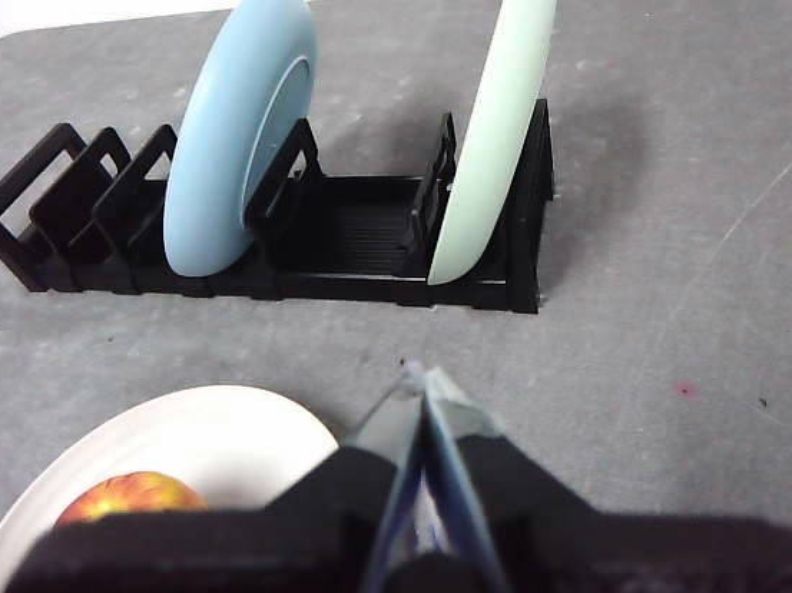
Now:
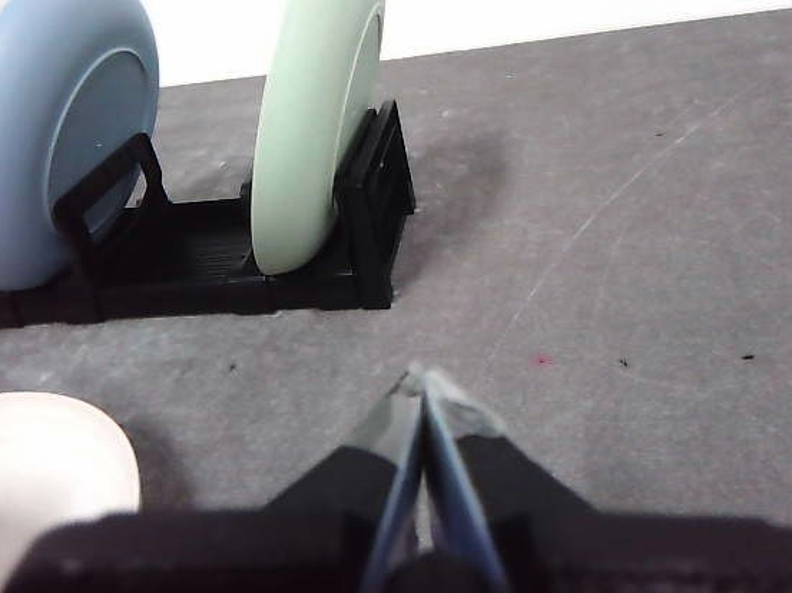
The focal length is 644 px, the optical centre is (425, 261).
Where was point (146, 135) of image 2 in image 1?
[305, 119]
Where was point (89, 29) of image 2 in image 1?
[276, 60]
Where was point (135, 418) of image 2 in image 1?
[328, 406]
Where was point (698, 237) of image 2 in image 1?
out of view
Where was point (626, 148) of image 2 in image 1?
[776, 132]
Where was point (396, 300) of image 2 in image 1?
[542, 304]
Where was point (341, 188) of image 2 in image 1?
[507, 221]
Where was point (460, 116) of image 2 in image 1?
[595, 71]
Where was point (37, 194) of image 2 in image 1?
[236, 209]
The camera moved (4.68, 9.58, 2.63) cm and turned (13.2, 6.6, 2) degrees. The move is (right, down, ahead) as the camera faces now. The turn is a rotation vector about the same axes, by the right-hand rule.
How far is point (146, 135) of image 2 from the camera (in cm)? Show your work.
Same point in image 1: (305, 119)
Lens distortion: small
Corrected for the turn = (305, 119) rotated by (-13.2, -6.6, -2) degrees = (227, 273)
Parallax in y = 273 - 135 = 138 px
Pixels from centre = 273 - 261 = 12 px
Depth = (focal length * move down - pixels from centre * move ahead) / parallax = (644 * 9.58 - 12 * 2.63) / 138 = (6169.52 - 31.56) / 138 = 6137.96 / 138 = 44.5 cm
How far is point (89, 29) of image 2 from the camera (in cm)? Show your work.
Same point in image 1: (276, 60)
Lens distortion: small
Corrected for the turn = (276, 60) rotated by (-13.2, -6.6, -2) degrees = (199, 217)
Parallax in y = 217 - 29 = 188 px
Pixels from centre = 217 - 261 = -44 px
Depth = (focal length * move down - pixels from centre * move ahead) / parallax = (644 * 9.58 - (-44) * 2.63) / 188 = (6169.52 - (-115.72)) / 188 = 6285.24 / 188 = 33.4 cm
